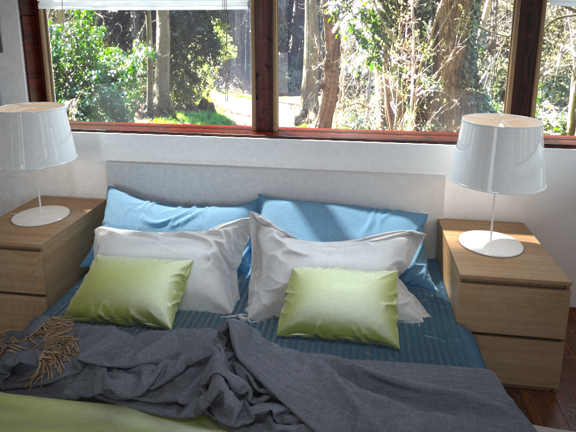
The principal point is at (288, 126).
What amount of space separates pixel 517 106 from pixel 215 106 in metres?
1.64

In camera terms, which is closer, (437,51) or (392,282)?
(392,282)

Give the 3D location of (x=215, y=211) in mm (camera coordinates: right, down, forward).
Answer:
(-379, 441, 2552)

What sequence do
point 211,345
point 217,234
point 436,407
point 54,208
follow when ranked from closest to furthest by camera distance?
point 436,407 < point 211,345 < point 217,234 < point 54,208

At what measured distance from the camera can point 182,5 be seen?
8.82 ft

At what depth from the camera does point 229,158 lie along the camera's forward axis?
272 centimetres

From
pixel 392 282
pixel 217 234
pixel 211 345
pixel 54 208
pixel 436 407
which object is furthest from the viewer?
pixel 54 208

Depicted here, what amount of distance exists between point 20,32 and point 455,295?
263cm

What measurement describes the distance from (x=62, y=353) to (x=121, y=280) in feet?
1.23

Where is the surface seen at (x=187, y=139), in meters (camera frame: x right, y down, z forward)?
(-0.56, 0.07, 2.73)

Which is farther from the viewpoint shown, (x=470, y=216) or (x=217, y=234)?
(x=470, y=216)

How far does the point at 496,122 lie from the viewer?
233 cm

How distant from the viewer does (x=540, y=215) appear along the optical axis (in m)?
2.53

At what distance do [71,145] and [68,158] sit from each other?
78 millimetres

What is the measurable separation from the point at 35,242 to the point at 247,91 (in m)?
1.30

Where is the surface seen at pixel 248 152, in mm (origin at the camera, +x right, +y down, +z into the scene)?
(-214, 141, 2693)

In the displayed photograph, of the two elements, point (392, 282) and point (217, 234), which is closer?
point (392, 282)

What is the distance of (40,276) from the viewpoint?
7.53 feet

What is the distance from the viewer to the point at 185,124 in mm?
2863

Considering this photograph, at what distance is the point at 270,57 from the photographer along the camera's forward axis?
8.87 feet

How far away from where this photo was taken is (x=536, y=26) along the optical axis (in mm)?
2474

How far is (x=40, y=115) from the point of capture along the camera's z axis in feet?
7.77

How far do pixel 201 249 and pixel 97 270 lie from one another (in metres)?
0.45
